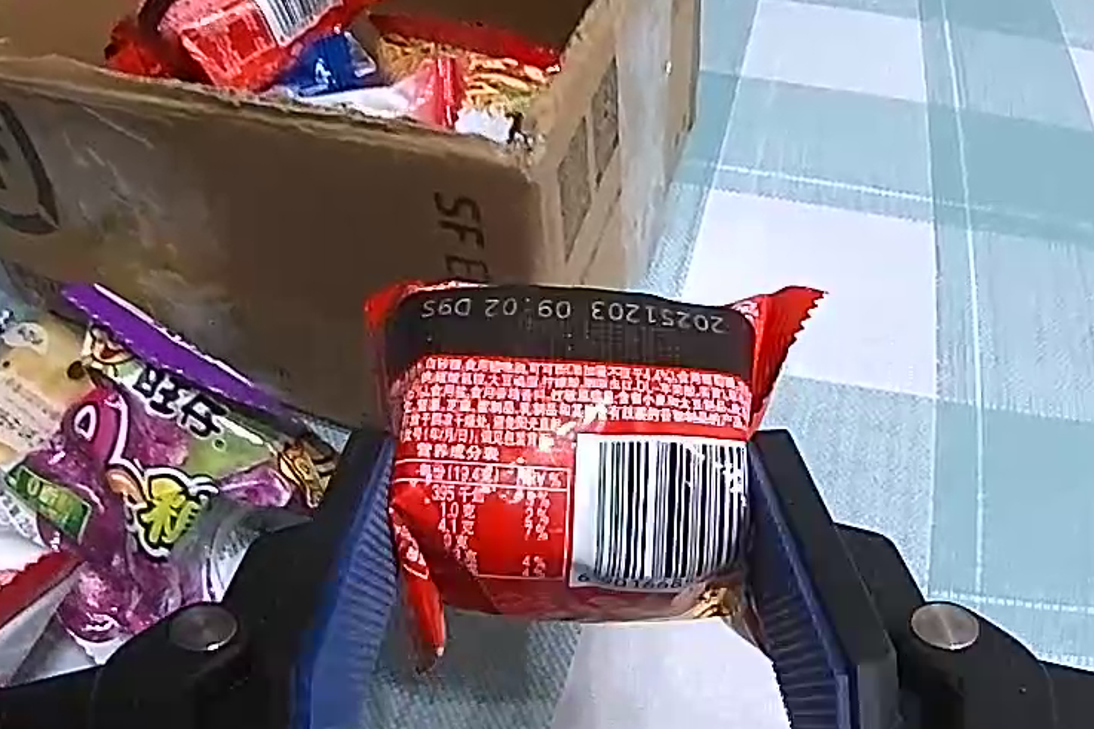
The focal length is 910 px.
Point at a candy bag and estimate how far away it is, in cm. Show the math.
Pixel: (572, 434)
Opposite edges: (393, 474), (751, 433)
Size in the image = √((751 − 393)² + (474 − 433)²) = 360 px
Real size ≈ 4.5 cm
Distance from the camera = focal length × real size / size in the image = 910 × 4.5 / 360 = 11.4 cm
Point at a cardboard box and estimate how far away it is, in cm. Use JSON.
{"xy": [242, 218], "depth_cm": 21.2}
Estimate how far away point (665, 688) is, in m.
0.204
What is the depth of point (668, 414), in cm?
11.2
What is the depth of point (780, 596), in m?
0.091
